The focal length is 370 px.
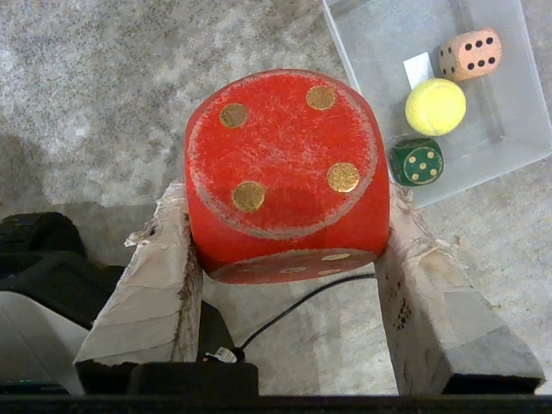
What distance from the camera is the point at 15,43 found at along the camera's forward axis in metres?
0.450

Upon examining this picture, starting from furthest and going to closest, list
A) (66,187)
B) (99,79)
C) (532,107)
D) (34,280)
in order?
(66,187) → (99,79) → (532,107) → (34,280)

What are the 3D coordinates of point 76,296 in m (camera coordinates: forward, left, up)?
(0.307, 0.174, -0.077)

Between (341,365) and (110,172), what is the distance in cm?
46.3

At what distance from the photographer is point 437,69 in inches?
18.02

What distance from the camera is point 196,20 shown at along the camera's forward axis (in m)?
0.444

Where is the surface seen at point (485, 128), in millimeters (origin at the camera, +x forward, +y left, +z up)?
(478, -262, 99)

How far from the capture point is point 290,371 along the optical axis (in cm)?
60.0

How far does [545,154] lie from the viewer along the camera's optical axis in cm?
41.7

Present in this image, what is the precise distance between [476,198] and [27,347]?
540 millimetres

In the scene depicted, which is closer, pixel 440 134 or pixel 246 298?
pixel 440 134

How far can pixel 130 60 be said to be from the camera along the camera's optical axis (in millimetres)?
458

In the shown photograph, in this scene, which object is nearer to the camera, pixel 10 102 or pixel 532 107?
pixel 532 107

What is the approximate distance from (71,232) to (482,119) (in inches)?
22.34

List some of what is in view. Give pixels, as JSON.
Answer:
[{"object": "red die", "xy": [288, 172]}]

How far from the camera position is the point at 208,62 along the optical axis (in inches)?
18.07

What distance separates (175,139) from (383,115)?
274mm

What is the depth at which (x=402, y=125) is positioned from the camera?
0.477 meters
